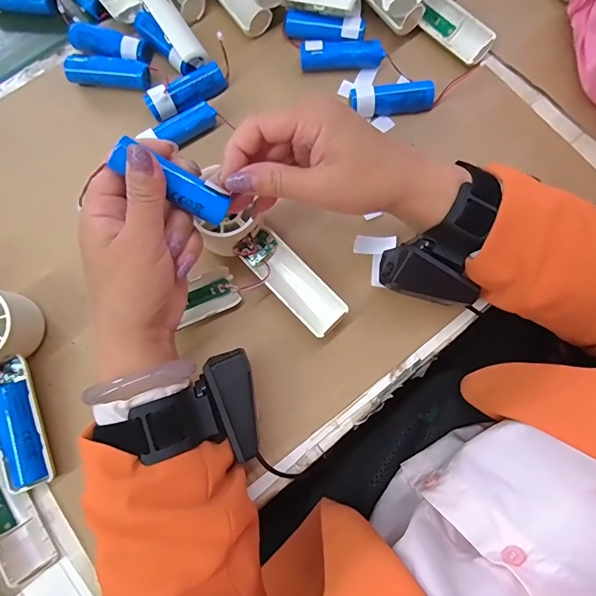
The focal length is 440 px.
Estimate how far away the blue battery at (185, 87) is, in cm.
39.1
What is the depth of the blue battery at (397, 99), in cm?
38.6
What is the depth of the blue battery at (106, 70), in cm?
40.3
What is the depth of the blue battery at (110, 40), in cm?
40.3
